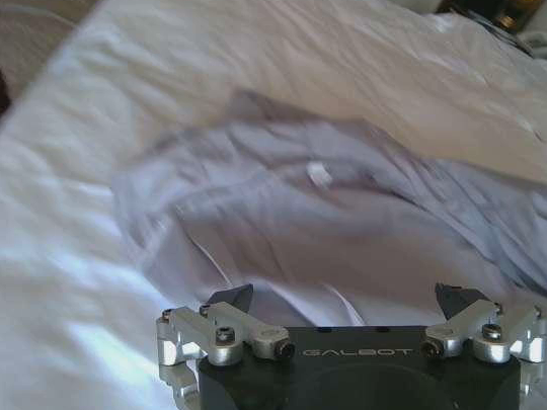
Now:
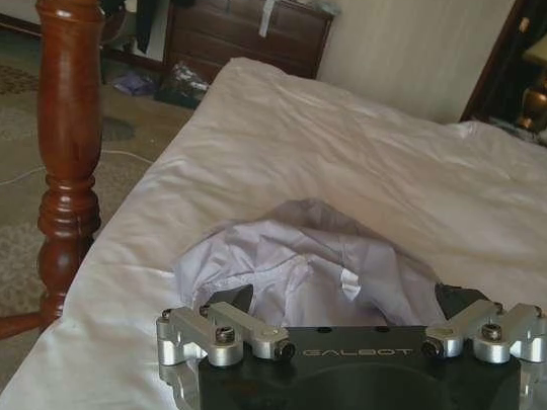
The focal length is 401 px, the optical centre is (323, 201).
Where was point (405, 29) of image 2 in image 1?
out of view
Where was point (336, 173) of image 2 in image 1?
[305, 64]
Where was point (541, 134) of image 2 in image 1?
[518, 35]
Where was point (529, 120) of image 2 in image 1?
[509, 19]
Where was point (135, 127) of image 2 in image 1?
out of view
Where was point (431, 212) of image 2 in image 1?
[406, 118]
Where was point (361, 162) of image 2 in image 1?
[333, 52]
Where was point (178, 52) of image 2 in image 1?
out of view
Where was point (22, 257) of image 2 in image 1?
out of view
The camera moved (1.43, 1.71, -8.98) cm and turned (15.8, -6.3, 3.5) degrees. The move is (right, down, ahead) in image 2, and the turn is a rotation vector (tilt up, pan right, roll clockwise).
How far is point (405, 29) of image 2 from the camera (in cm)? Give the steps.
In image 1: out of view, so can't triangulate
Depth: about 358.0 cm
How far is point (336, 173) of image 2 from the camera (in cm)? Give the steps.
In image 1: (305, 64)
Lens distortion: small
With the camera's turn undone = (305, 64) rotated by (-15.8, 6.3, -3.5) degrees = (345, 180)
Parallax in x = 345 - 336 = 9 px, too small to triangulate
Depth: about 88.3 cm
